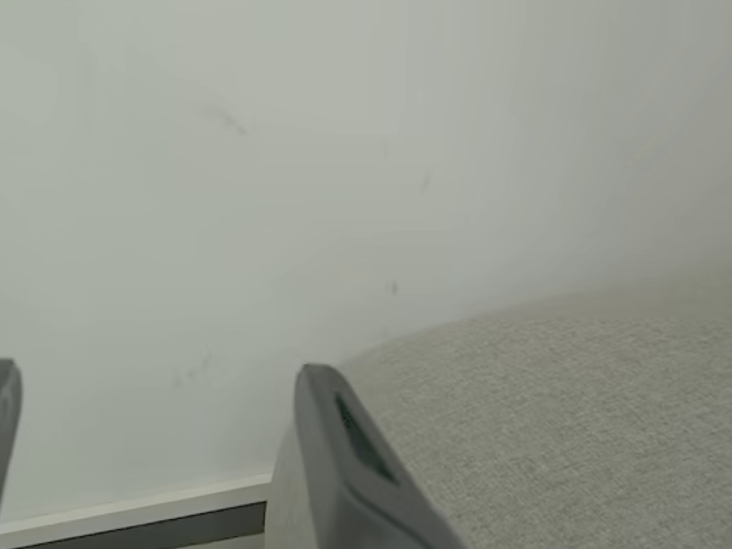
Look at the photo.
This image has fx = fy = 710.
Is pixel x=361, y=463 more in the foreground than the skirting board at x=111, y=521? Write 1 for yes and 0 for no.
1
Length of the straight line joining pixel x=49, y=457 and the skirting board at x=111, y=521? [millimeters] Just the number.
94
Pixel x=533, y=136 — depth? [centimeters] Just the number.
65.1
